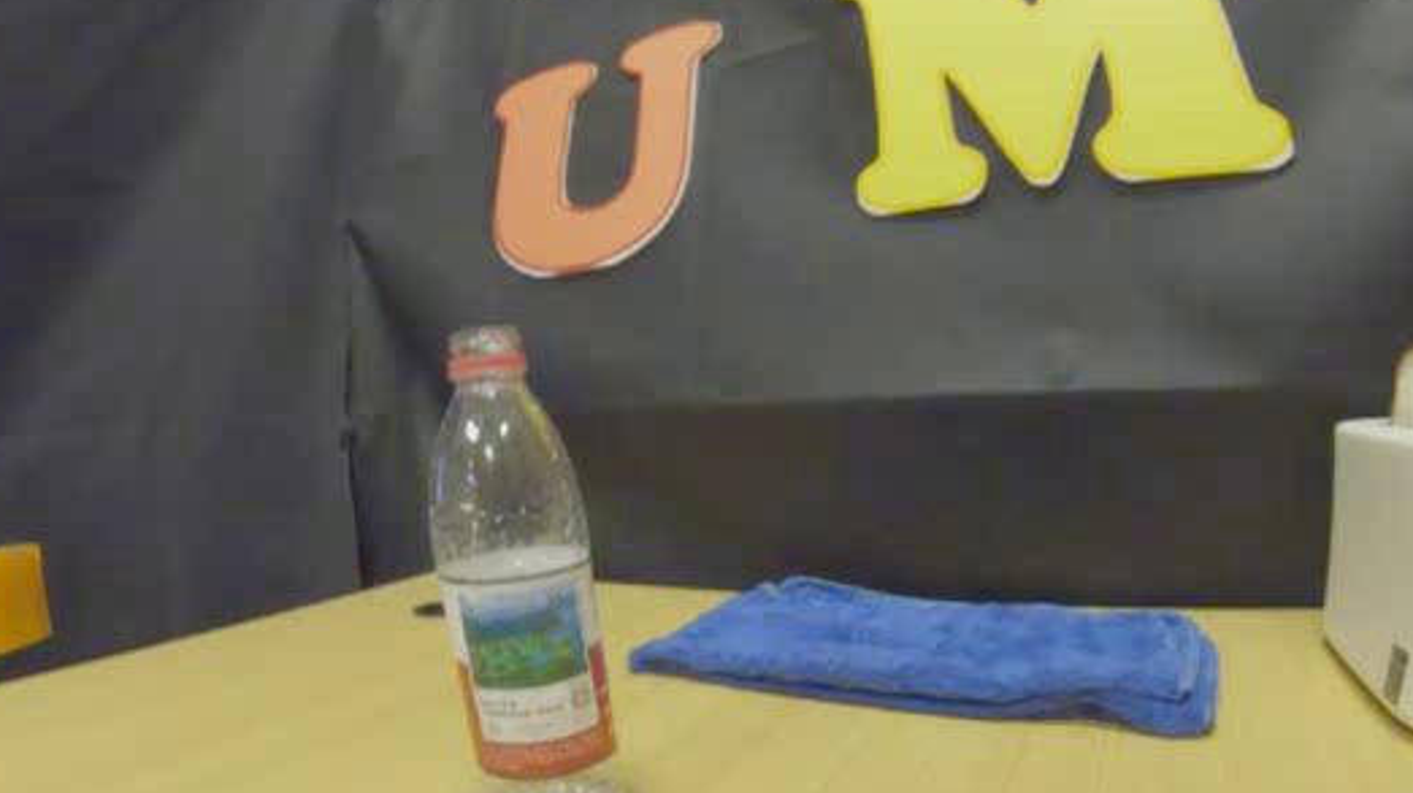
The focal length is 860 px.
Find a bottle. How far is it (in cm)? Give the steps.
Pixel: (507, 510)
Edge pixels: (441, 596), (591, 574)
Size in pixels = √((591 - 441)² + (596 - 574)²) = 152 px
Physical size ≈ 6.0 cm
Depth = focal length × physical size / size in pixels = 860 × 6.0 / 152 = 33.9 cm
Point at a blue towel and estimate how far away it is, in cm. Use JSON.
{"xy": [808, 637], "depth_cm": 54.0}
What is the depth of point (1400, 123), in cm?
38.9
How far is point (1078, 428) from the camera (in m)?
0.58
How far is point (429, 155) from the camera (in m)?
0.91
